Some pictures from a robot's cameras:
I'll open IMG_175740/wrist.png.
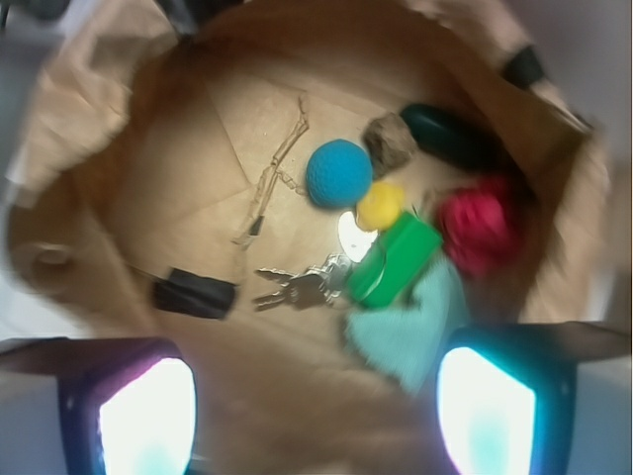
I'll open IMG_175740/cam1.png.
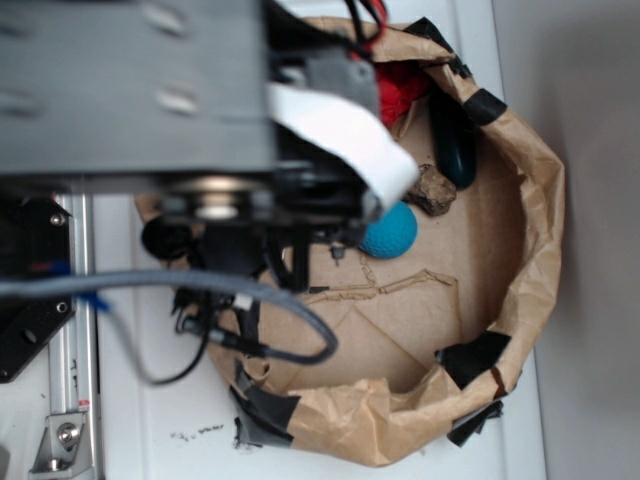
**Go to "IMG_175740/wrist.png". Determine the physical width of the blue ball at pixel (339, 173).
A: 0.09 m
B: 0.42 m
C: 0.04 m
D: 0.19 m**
C

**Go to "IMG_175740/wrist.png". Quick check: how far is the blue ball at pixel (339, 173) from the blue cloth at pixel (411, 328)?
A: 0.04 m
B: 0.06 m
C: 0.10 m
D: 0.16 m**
C

